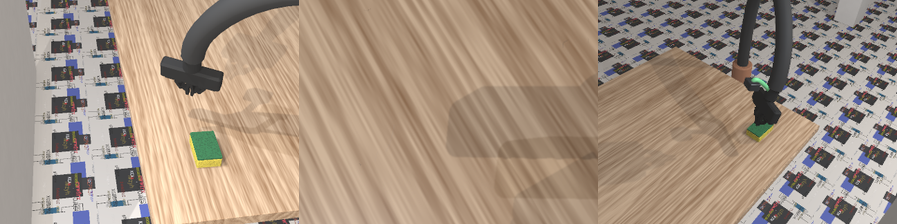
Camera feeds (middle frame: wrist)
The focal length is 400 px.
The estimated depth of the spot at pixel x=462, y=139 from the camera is 27 cm.
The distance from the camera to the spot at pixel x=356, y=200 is 26 cm.
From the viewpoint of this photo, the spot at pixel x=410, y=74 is 28 cm away.
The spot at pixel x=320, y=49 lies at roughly 29 cm from the camera.
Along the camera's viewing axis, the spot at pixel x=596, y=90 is 26 cm out.
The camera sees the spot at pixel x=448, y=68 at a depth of 28 cm.
